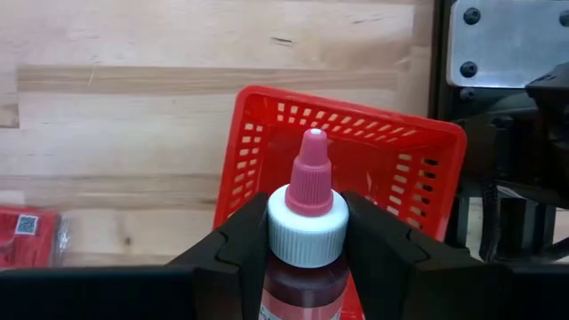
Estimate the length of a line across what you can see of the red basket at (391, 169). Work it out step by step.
True span ≈ 11.8 cm
Opposite edges: (226, 154), (454, 194)
Apparent span = √((454 - 226)² + (194 - 154)²) = 231 px
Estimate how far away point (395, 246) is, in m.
0.066
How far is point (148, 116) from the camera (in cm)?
20.0
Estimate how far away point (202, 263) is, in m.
0.059
